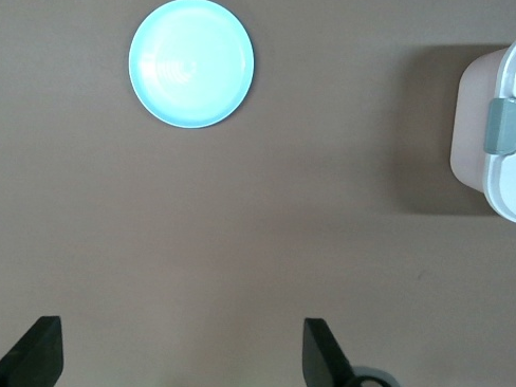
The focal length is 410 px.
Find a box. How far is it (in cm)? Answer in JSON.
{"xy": [512, 129], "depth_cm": 46.8}
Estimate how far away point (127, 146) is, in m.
0.65
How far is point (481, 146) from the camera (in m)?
0.52
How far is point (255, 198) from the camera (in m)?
0.66
